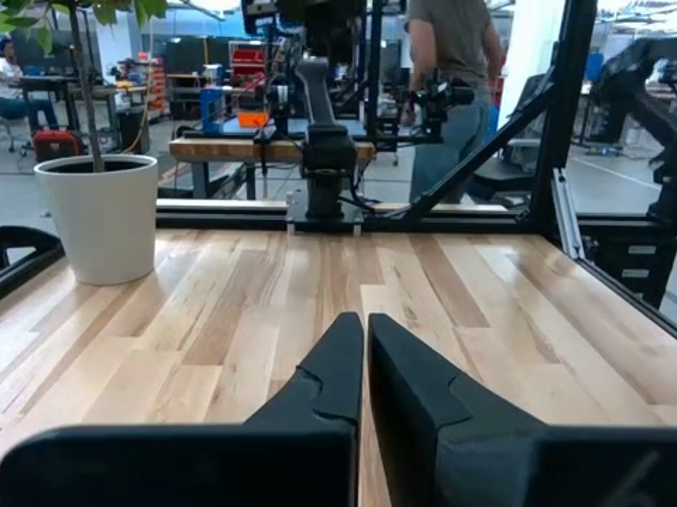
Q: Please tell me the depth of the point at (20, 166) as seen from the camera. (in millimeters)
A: 5064 millimeters
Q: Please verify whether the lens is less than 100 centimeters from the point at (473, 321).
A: yep
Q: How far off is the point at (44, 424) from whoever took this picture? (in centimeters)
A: 33.6 centimeters
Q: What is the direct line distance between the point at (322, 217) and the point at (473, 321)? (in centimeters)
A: 34.2 centimeters
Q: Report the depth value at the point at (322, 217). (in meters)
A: 0.761 meters
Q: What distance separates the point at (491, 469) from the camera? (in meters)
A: 0.045 meters
